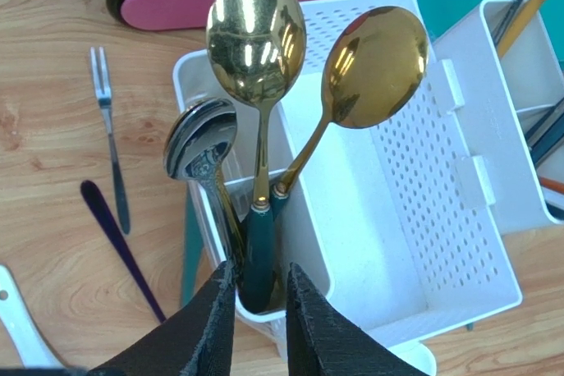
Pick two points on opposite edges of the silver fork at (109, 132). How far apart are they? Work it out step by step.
Actual size ≈ 13.2 cm
Endpoints: (97, 51), (125, 233)
Apparent size = √((125 − 97)² + (233 − 51)²) = 184 px
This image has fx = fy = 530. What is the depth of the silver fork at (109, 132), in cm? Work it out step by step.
Depth = focal length × actual size ÷ apparent size = 530 × 13.2 ÷ 184 = 38.0 cm
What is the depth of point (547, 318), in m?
0.419
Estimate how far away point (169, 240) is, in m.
0.361
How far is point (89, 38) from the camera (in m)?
0.380
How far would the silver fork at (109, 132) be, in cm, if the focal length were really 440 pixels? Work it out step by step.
Depth = focal length × actual size ÷ apparent size = 440 × 13.2 ÷ 184 = 31.6 cm
